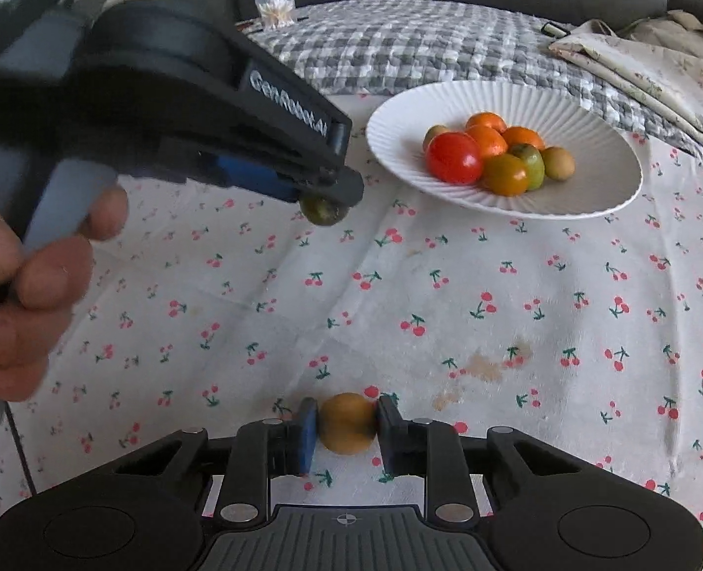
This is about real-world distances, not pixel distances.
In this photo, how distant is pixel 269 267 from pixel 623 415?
0.743ft

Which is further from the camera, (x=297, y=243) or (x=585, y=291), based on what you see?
(x=297, y=243)

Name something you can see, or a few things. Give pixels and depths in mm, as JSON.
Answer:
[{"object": "white ribbed plate", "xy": [593, 125], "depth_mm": 245}, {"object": "brown stain", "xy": [485, 368], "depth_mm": 170}, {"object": "red tomato", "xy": [454, 158], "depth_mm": 214}, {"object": "yellow-brown round fruit", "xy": [347, 423], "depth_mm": 118}]

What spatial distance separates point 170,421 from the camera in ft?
0.581

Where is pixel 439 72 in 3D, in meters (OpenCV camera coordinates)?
(0.094, -0.233, 0.343)

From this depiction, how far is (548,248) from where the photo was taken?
21.2 centimetres

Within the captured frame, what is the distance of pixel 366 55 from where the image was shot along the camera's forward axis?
37.7 cm

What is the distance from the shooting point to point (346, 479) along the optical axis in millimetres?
146

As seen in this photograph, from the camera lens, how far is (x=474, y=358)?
6.87 inches

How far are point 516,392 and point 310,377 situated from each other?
0.103 meters

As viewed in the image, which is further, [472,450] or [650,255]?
[650,255]

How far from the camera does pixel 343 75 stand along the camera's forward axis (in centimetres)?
38.7

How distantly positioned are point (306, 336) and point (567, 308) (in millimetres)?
148

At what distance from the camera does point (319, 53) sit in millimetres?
400

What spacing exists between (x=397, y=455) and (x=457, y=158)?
184mm

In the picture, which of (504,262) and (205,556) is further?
(504,262)

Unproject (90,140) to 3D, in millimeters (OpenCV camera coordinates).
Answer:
(-63, -37, 68)

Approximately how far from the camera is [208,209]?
0.299 m
